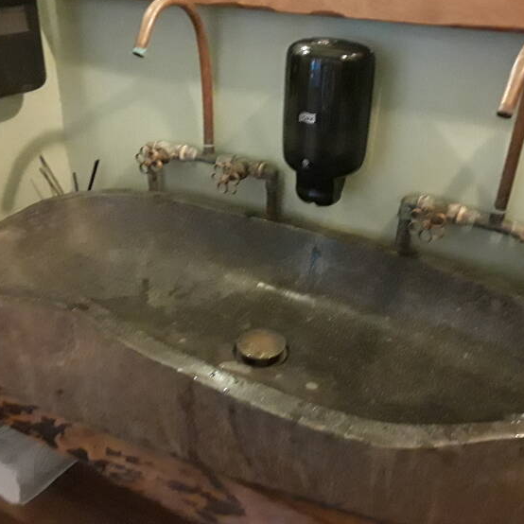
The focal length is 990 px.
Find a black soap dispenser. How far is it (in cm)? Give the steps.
Location: (325, 113)
Endpoints: (318, 204), (333, 40)
Apparent size = sqrt((333 - 318)**2 + (204 - 40)**2) = 165 px
Real size ~ 25.1 cm
Distance from the camera = focal length * real size / apparent size = 990 * 25.1 / 165 = 150.6 cm
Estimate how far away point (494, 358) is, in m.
1.50
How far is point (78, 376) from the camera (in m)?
1.37
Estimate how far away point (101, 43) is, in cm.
178.8
